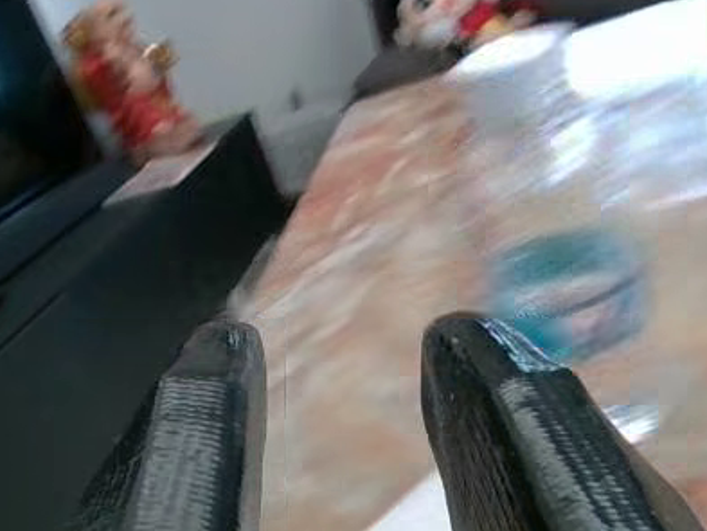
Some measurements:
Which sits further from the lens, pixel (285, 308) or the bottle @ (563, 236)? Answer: Pixel (285, 308) is the more distant one.
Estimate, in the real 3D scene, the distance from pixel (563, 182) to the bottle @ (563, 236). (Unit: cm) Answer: Best guess: 1.6 cm.
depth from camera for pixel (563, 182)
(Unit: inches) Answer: Looks like 8.7 in.
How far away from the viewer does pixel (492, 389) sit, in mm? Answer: Roughly 74 mm.
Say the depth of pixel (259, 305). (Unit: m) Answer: The camera is 0.456 m from pixel (259, 305).
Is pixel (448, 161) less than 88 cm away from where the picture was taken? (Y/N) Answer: Y
